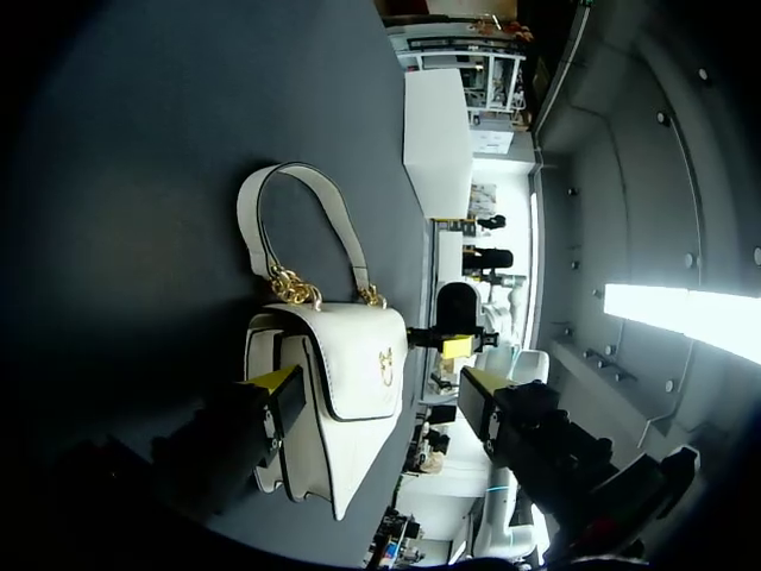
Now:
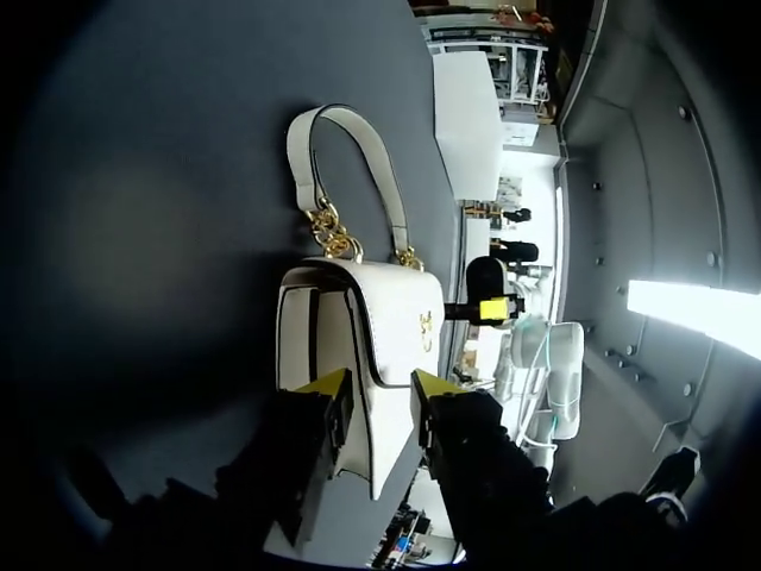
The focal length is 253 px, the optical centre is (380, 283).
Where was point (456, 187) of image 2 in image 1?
[425, 207]
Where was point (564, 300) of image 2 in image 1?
[540, 304]
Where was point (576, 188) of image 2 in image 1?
[550, 194]
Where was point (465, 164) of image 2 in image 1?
[434, 188]
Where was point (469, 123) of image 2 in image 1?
[438, 147]
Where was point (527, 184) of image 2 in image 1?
[501, 191]
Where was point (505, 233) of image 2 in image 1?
[480, 240]
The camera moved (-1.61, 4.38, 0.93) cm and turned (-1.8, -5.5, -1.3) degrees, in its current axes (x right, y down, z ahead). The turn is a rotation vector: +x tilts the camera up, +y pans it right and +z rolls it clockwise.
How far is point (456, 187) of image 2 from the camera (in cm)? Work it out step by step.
Same point in image 1: (425, 207)
Lens distortion: too large to triangulate
Depth by eye ≈ 68.0 cm
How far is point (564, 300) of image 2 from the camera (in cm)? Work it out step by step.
Same point in image 1: (540, 304)
Lens distortion: too large to triangulate
Depth by eye ≈ 425.8 cm
